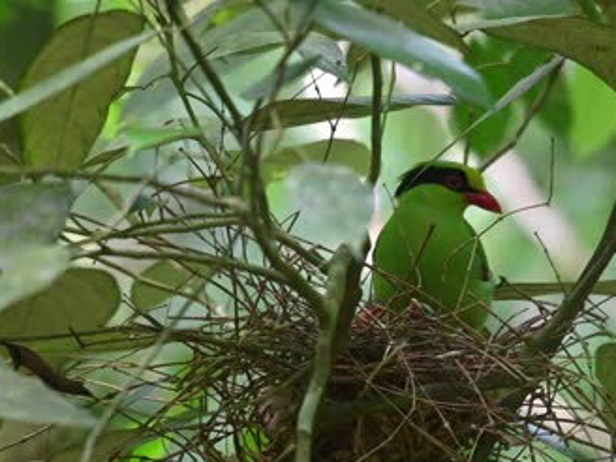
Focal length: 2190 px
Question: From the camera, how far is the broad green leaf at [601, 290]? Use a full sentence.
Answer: Relative to the camera, the broad green leaf at [601, 290] sits at a depth of 39.8 in.

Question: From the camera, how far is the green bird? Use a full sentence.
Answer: Relative to the camera, the green bird sits at a depth of 44.9 in.

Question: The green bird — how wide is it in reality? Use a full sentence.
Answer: Measured across, the green bird comes to 2.1 in.

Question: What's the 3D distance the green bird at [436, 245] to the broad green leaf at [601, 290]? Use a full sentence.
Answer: The distance of the green bird at [436, 245] from the broad green leaf at [601, 290] is about 5.9 in.

